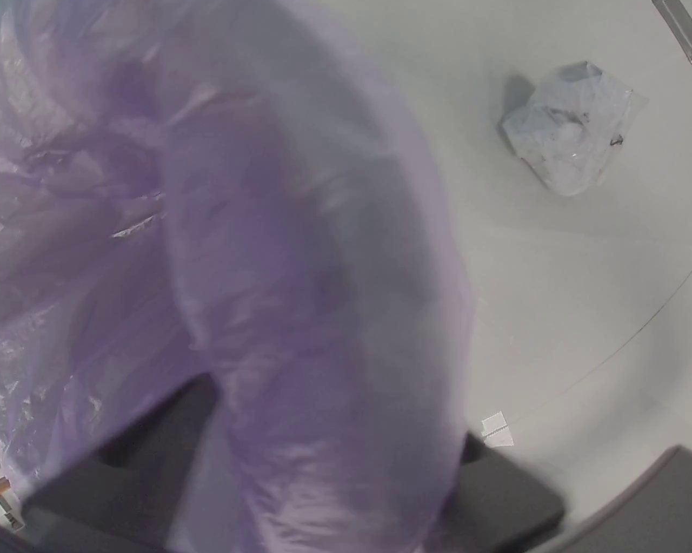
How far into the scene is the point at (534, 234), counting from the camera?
0.260 m
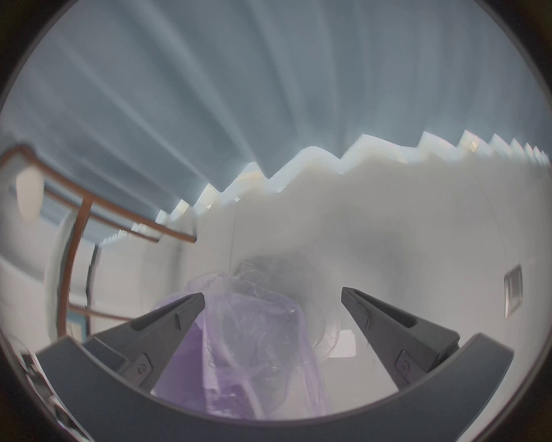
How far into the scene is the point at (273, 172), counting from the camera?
0.447 m
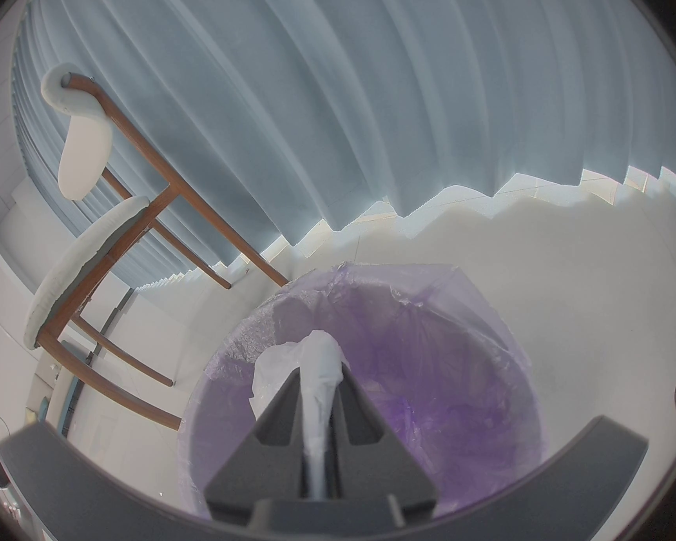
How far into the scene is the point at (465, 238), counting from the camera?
0.408 m
